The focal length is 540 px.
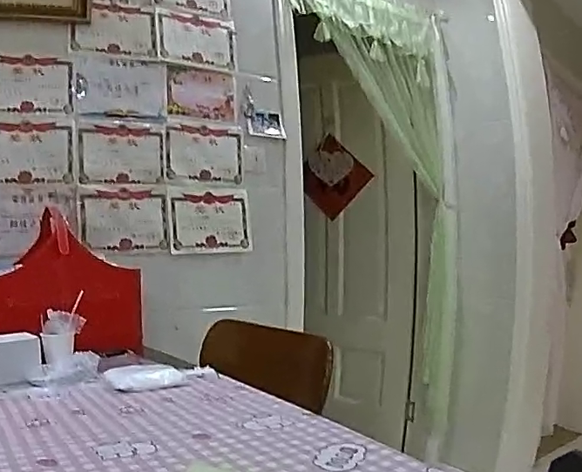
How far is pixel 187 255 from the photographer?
1.60 metres

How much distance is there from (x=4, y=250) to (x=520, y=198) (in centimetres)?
196.9

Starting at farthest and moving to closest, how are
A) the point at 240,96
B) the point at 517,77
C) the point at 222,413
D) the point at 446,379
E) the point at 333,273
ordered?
the point at 333,273
the point at 446,379
the point at 517,77
the point at 240,96
the point at 222,413

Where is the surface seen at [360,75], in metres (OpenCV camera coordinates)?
(0.294, -0.637, 2.055)

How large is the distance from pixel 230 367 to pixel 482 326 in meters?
1.50

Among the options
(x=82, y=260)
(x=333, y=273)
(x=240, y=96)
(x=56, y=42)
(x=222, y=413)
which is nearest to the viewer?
(x=222, y=413)

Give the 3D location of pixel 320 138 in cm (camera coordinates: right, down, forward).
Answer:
(16.0, -49.4, 269.0)

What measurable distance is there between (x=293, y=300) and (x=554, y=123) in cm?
167.1

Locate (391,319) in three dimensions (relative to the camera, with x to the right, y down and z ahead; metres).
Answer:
(0.481, 0.370, 2.500)

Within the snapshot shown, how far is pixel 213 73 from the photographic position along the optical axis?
169.6 centimetres

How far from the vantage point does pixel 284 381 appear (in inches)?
41.59

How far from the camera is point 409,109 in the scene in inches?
87.69

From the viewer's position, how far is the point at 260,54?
1.81 meters

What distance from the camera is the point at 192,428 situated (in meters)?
0.70

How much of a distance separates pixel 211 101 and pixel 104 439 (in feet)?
4.14

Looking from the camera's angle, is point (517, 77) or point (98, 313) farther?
point (517, 77)

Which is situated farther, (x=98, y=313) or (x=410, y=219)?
(x=410, y=219)

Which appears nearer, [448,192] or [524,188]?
[524,188]

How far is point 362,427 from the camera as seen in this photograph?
8.273ft

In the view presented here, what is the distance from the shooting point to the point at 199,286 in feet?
5.34

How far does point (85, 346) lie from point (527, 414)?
1927mm

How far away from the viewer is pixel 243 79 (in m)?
1.76

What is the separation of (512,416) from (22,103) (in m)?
2.19
